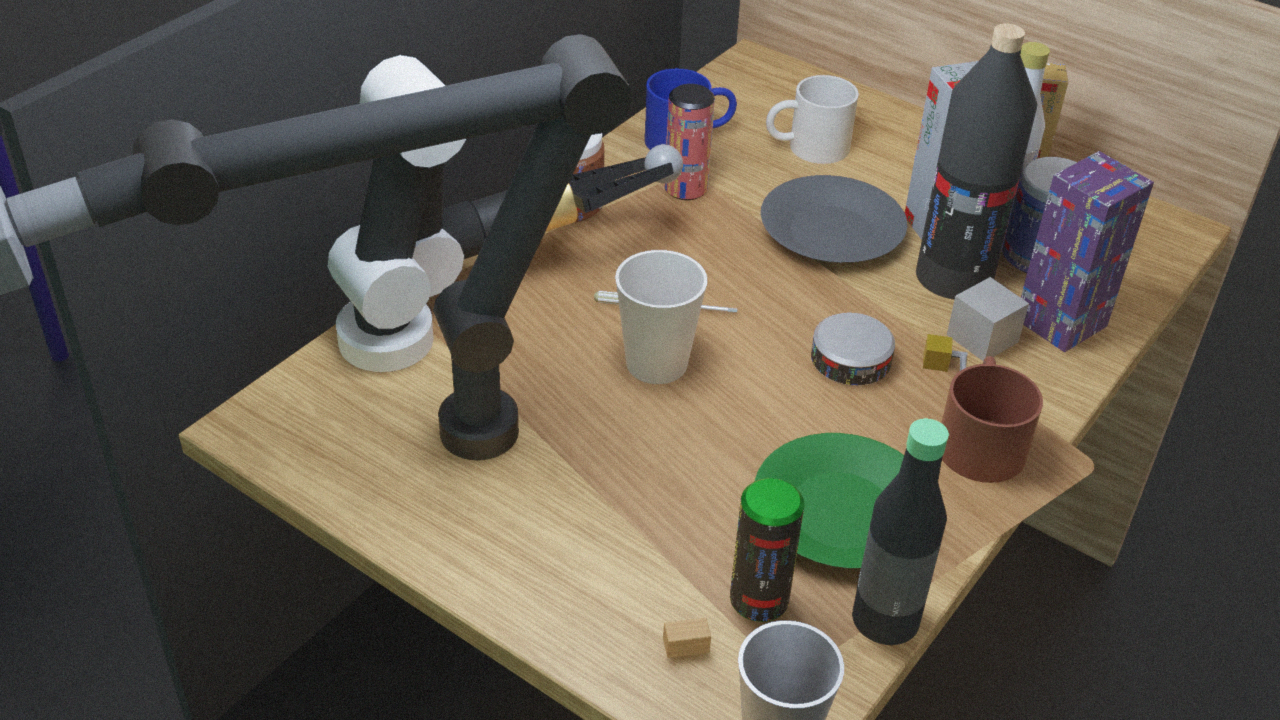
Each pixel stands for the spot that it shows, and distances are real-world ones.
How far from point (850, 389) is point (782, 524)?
348 mm

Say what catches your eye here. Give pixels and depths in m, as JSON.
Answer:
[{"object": "can", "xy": [852, 349], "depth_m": 1.500}, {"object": "mug", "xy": [996, 404], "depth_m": 1.456}]

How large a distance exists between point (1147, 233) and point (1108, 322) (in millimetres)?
196

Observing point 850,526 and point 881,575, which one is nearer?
point 881,575

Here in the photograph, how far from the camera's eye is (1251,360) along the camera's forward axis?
2.507 meters

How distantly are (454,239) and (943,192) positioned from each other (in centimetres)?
52.1

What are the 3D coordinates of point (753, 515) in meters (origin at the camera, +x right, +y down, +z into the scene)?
(0.093, 0.128, 1.194)

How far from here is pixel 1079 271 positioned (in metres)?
1.496

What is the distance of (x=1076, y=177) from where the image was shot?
1468 mm

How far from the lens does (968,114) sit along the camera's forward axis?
4.843 ft

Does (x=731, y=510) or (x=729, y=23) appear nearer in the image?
(x=731, y=510)

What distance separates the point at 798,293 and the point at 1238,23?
56.8 centimetres

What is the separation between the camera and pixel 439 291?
1.539 m

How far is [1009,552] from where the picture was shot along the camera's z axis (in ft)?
7.102

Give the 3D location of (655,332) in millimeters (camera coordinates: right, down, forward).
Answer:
(15, -27, 1444)

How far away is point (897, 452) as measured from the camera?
141.0 centimetres

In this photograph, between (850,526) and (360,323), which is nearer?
(850,526)

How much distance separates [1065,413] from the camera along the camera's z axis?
1.490 metres
